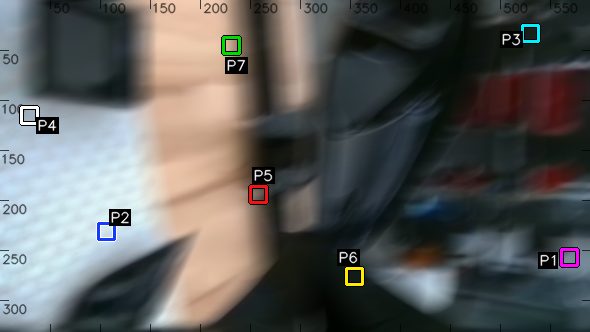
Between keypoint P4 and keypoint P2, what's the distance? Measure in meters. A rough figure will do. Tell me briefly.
Straight-line distance, keypoint P4 to keypoint P2: 0.08 meters.

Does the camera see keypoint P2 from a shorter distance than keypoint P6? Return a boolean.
False

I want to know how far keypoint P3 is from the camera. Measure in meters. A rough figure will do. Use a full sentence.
Seen from the camera, keypoint P3 lies at a depth of 3.69 meters.

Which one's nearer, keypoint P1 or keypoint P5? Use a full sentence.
Comparing keypoint P1 with keypoint P5, the nearer to the camera is keypoint P5.

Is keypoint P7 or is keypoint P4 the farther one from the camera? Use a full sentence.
When keypoint P7 and keypoint P4 are compared by camera distance, the farther is keypoint P7.

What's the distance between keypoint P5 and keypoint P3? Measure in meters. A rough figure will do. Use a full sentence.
Taking depth into account, keypoint P5 and keypoint P3 are 3.94 meters apart.

